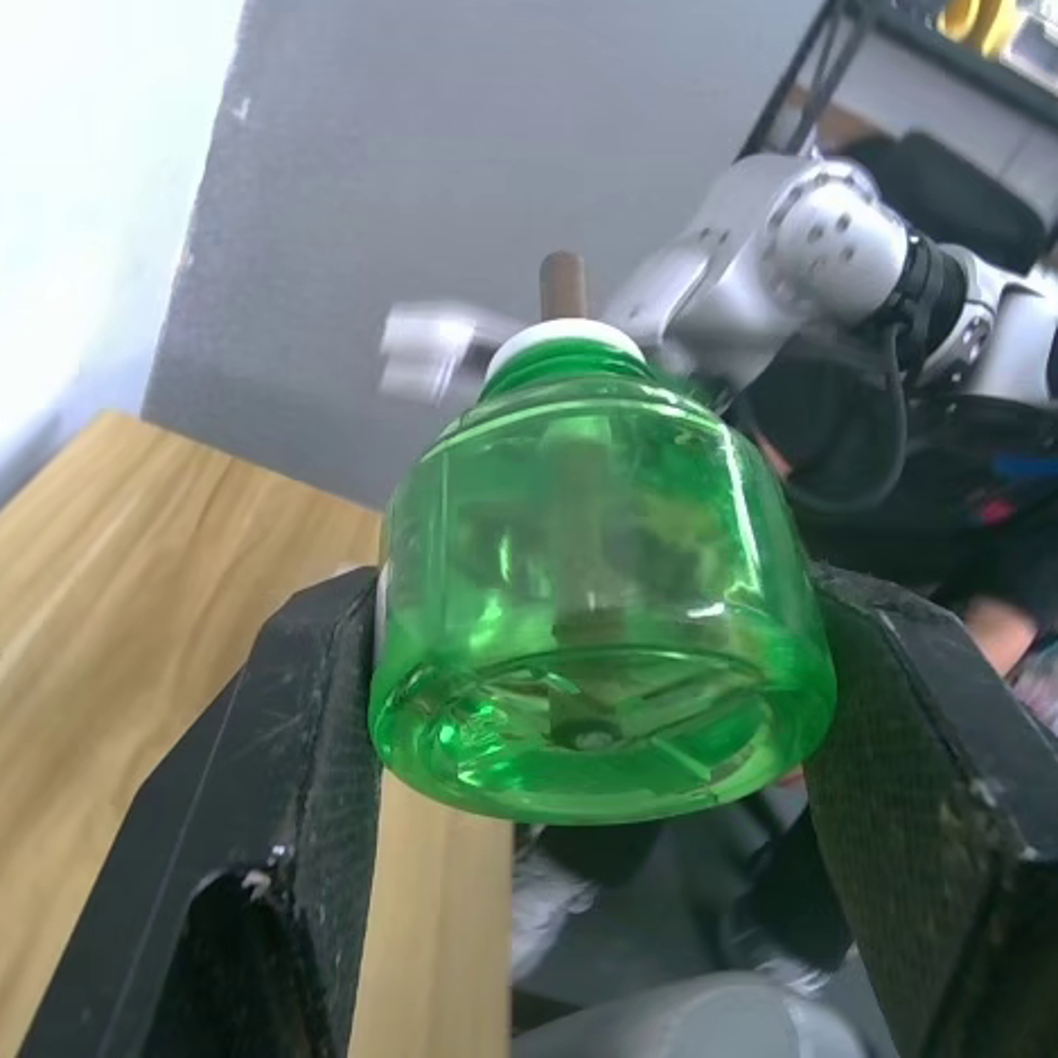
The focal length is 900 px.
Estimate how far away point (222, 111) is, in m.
0.638
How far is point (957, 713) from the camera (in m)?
0.065
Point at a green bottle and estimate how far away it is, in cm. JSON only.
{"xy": [605, 650], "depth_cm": 6.9}
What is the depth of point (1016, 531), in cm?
88.6
